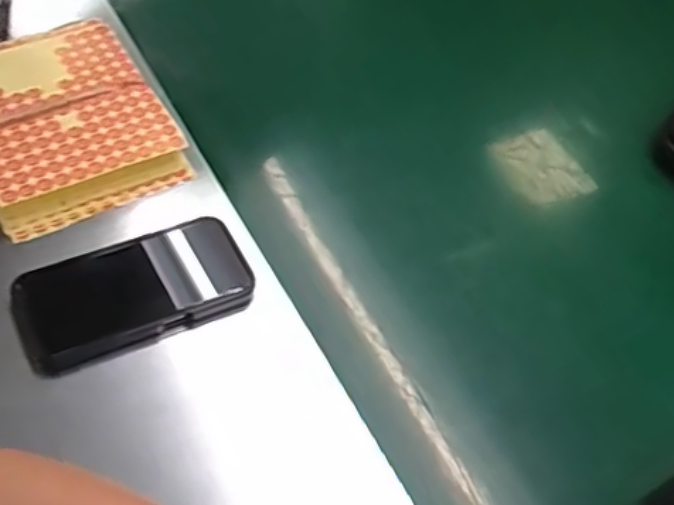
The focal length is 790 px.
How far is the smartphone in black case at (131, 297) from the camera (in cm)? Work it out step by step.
Edge pixels: (18, 337), (243, 255)
True span ≈ 17.7 cm
Span in pixels = √((243 − 18)² + (337 − 255)²) = 239 px
Depth = focal length × true span ÷ span in pixels = 790 × 17.7 ÷ 239 = 58.5 cm
